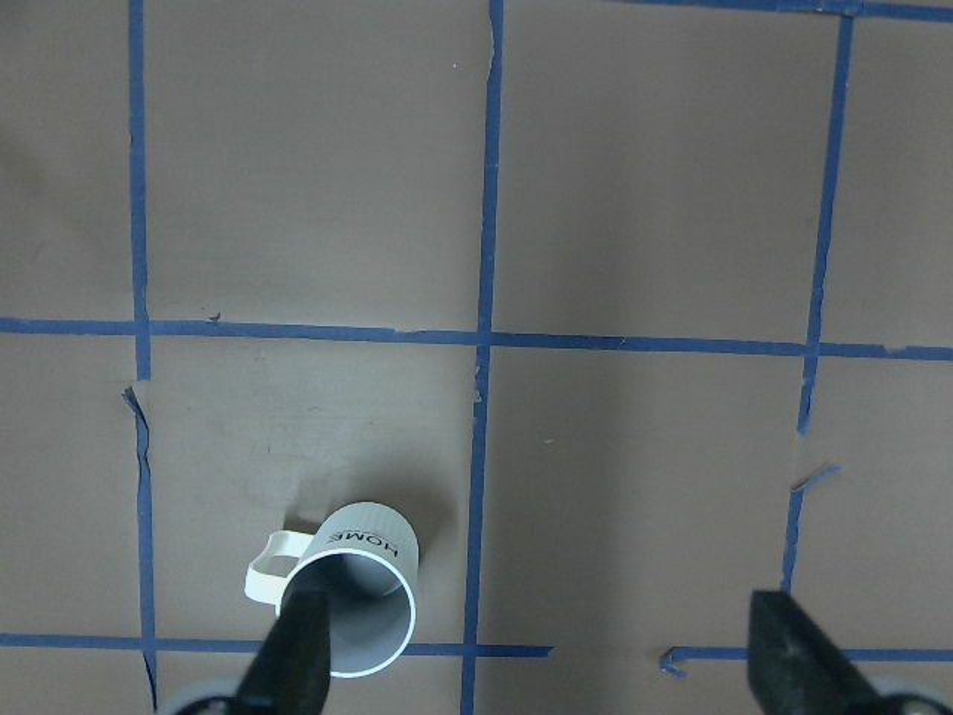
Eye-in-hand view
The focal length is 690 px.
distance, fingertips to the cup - 383 millimetres
